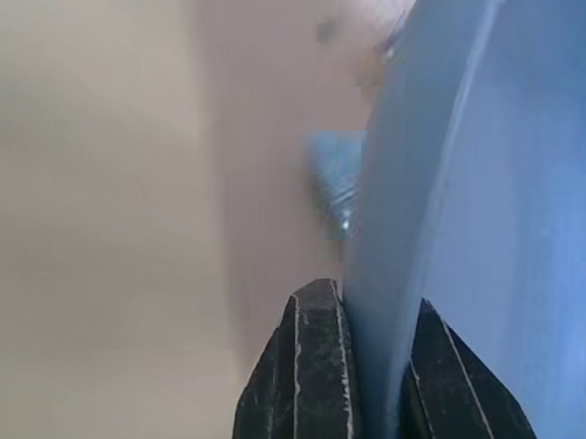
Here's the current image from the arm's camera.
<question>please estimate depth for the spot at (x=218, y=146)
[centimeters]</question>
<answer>The camera is 36.5 cm from the spot at (x=218, y=146).</answer>
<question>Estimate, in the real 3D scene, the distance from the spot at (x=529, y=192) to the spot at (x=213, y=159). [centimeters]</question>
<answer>Looks like 21.7 cm.</answer>
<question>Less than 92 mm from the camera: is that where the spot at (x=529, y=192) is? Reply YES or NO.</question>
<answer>NO</answer>
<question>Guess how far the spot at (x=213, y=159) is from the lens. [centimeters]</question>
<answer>Approximately 35.4 cm.</answer>
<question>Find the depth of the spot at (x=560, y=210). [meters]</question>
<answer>It's about 0.192 m away.</answer>
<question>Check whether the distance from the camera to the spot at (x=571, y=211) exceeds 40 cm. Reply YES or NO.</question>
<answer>NO</answer>
